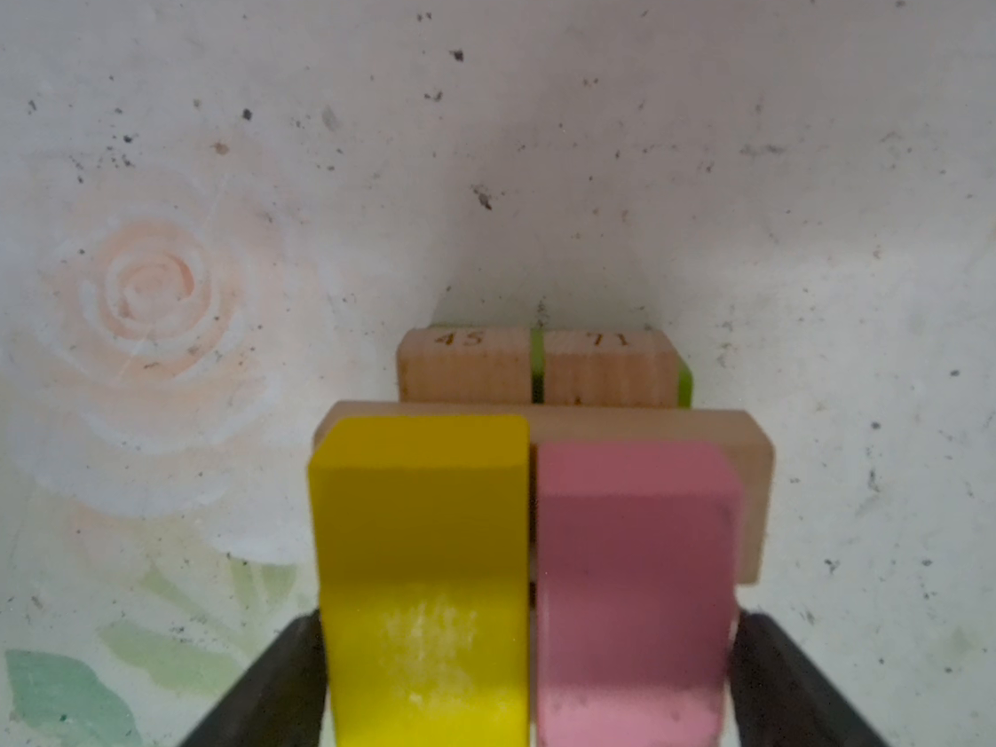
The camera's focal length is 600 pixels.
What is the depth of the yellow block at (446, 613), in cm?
8.4
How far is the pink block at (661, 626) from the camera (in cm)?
8.7
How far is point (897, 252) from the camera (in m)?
0.15
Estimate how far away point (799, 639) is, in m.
0.17
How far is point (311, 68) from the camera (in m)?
0.14
